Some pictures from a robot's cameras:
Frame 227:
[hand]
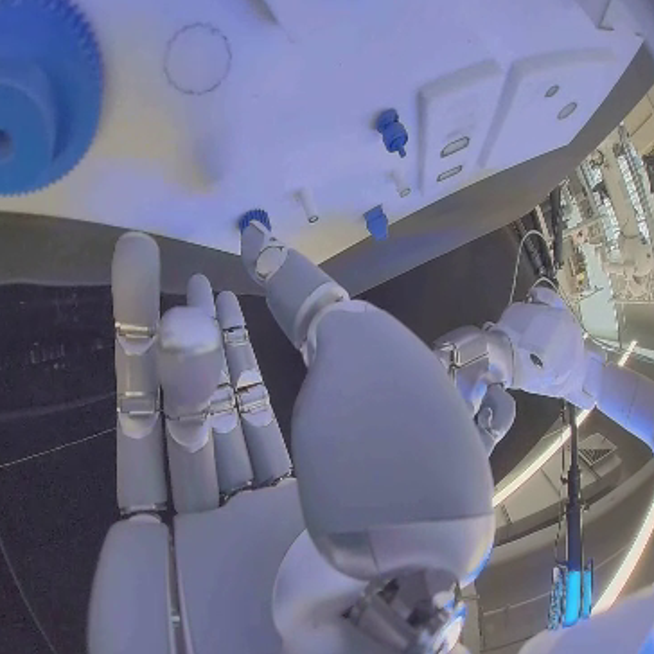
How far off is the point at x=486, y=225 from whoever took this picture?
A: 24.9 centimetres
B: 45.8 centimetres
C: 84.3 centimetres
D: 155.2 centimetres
B

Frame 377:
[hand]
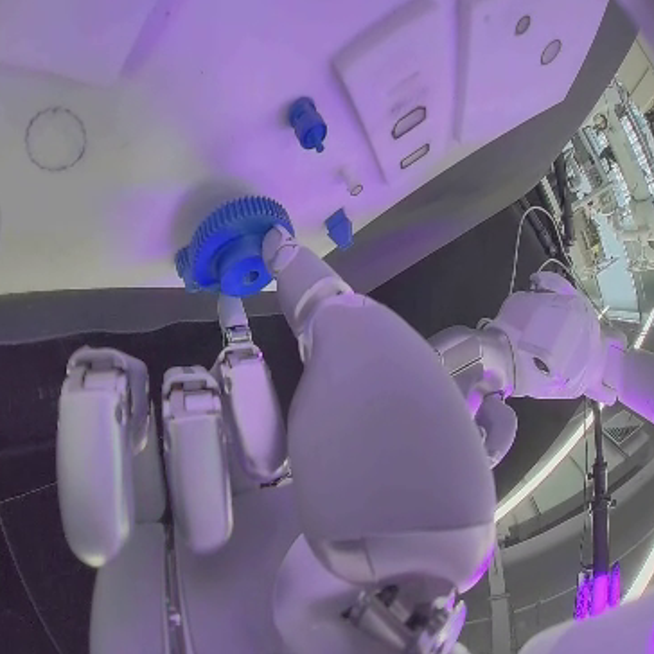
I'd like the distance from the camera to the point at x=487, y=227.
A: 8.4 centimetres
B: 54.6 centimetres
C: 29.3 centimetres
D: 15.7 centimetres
B

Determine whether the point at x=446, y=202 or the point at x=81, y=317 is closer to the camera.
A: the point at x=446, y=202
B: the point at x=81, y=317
B

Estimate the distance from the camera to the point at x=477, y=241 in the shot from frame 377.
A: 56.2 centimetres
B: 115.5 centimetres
A

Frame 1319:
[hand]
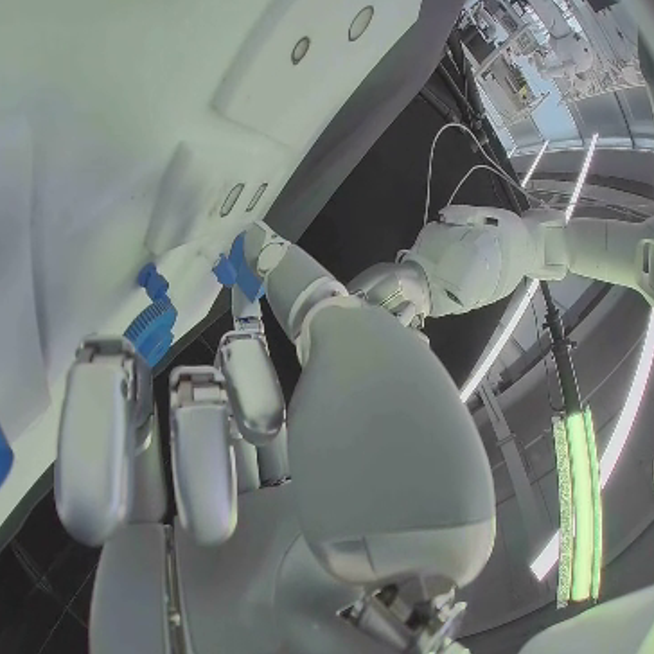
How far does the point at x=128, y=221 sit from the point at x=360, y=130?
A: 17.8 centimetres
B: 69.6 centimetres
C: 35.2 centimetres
C

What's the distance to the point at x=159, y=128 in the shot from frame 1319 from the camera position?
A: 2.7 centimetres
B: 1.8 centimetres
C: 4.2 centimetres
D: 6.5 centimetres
D

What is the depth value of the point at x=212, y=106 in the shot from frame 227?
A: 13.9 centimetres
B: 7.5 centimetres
B

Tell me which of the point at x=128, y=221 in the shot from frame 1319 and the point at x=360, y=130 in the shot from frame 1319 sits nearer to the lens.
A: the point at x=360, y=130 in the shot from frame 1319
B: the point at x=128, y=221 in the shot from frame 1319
B

